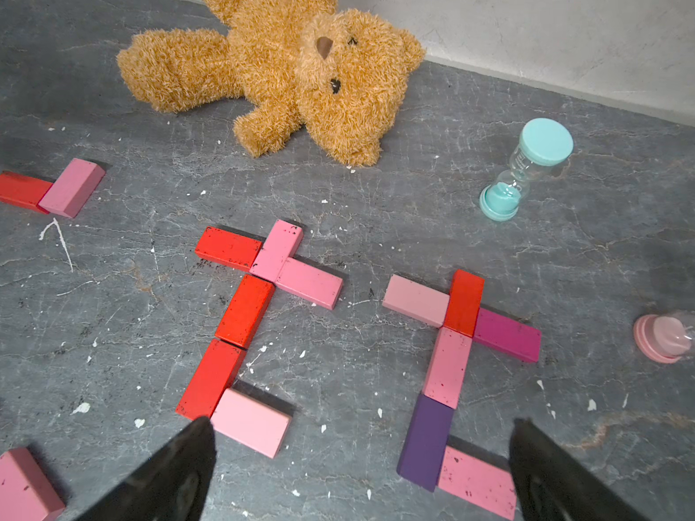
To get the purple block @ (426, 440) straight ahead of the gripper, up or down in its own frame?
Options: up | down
down
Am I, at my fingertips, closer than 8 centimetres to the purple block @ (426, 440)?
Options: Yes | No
No
